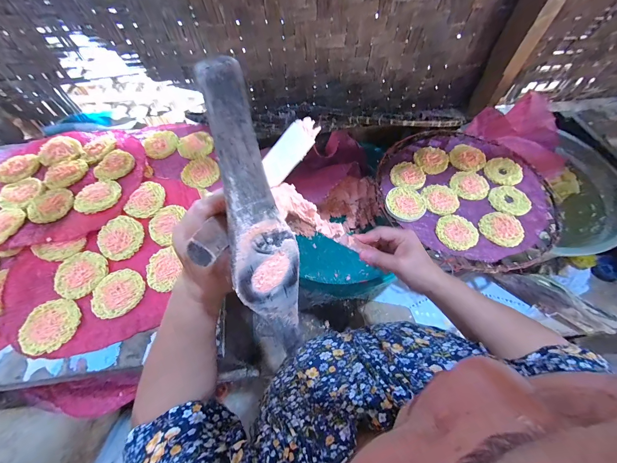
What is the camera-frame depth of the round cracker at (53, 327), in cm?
40.6
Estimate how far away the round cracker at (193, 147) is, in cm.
59.9
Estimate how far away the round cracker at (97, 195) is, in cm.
51.1
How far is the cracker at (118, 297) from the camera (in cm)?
43.2
